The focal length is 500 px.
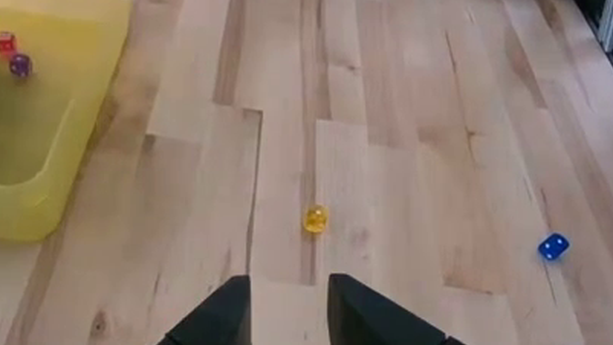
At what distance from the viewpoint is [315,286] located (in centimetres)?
31.0

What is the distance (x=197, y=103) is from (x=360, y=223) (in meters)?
0.160

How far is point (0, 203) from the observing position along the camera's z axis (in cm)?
24.6

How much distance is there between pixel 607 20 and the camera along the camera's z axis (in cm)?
59.0

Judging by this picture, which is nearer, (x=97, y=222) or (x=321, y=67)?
(x=97, y=222)

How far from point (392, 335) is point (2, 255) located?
10.96 inches

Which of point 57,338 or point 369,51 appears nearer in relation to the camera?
point 57,338

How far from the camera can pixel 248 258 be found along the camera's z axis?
0.312m

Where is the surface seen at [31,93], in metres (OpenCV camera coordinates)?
(-0.210, -0.061, 0.360)

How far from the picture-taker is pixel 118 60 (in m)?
0.407

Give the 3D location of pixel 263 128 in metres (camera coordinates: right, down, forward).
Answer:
(-0.035, -0.034, 0.391)

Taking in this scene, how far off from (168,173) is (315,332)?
0.148m

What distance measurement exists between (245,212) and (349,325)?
0.822ft

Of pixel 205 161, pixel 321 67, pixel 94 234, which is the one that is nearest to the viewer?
pixel 94 234

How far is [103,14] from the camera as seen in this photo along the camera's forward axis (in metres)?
0.430

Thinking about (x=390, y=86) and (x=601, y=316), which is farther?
(x=390, y=86)

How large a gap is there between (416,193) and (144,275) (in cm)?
20.7

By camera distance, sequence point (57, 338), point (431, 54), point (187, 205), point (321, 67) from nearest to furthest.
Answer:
1. point (57, 338)
2. point (187, 205)
3. point (321, 67)
4. point (431, 54)

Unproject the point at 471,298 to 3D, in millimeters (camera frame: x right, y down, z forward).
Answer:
(106, 82, 331)

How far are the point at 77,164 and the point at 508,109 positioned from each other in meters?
0.372

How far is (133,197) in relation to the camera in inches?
12.65

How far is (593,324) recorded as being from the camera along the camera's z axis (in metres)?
0.339

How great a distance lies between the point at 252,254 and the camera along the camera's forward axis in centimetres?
31.5
